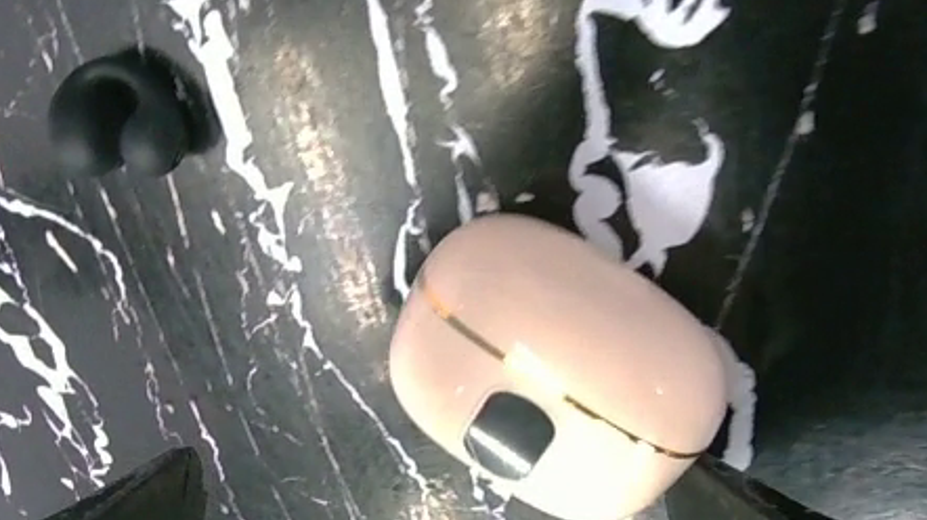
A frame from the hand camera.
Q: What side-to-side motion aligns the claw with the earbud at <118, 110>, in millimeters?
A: Roughly 59 mm left for the earbud at <118, 110>.
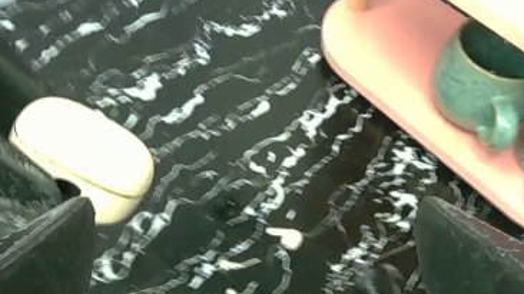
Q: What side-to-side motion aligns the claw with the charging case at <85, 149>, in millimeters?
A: Roughly 58 mm left for the charging case at <85, 149>.
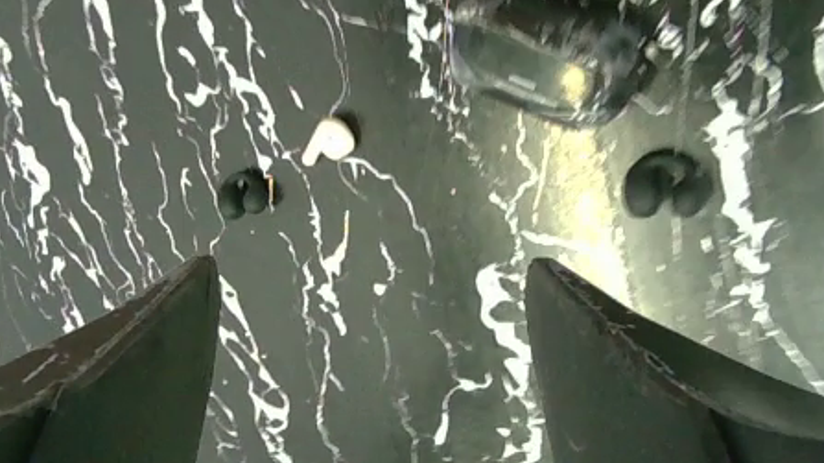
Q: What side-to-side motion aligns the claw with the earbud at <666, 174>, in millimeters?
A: Roughly 104 mm right for the earbud at <666, 174>.
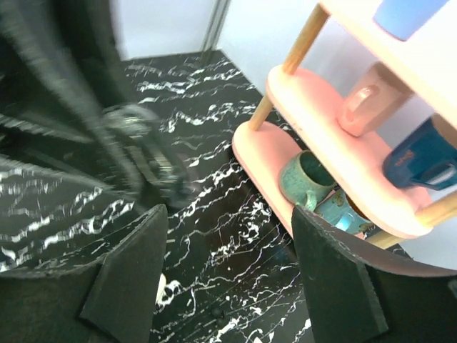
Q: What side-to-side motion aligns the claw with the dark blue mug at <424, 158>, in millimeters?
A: Roughly 287 mm right for the dark blue mug at <424, 158>.
